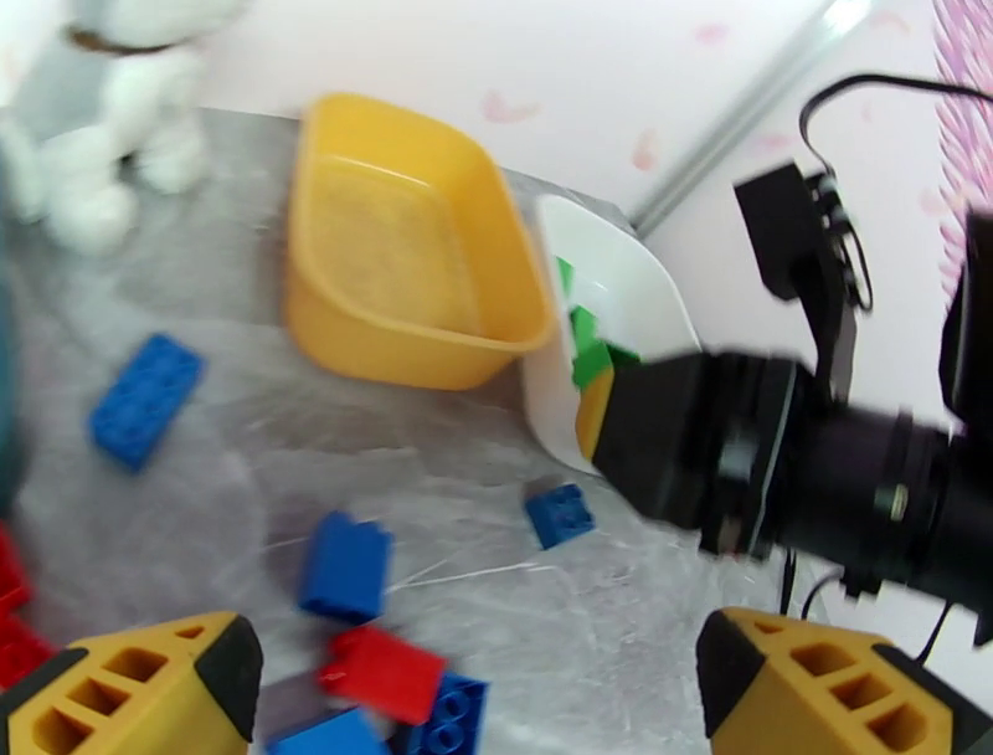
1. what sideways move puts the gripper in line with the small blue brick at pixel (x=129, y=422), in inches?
6.2 to the left
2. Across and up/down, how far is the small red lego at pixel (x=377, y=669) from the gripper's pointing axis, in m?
0.044 to the left and 0.099 down
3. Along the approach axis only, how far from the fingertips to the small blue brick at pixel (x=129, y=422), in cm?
10.4
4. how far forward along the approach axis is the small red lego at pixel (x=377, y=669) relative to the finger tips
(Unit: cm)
5.4
